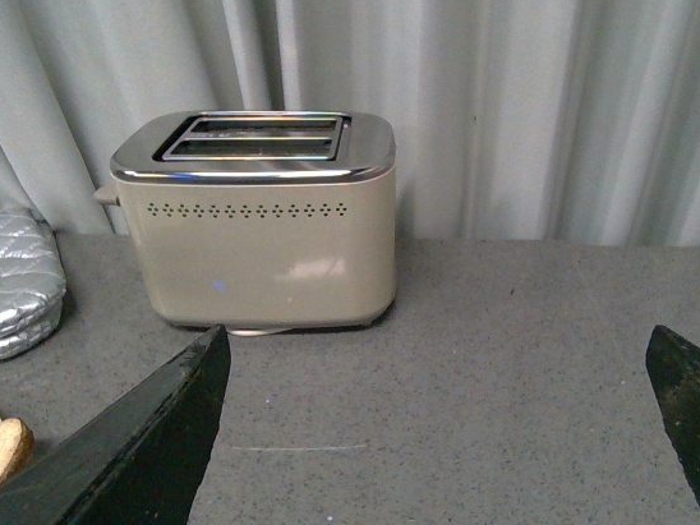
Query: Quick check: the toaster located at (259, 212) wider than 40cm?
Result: no
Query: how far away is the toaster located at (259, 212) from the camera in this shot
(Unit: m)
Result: approx. 0.424m
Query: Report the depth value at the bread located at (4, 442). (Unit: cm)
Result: approx. 36.1cm
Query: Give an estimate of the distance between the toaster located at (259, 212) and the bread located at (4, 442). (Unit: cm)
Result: approx. 24.4cm
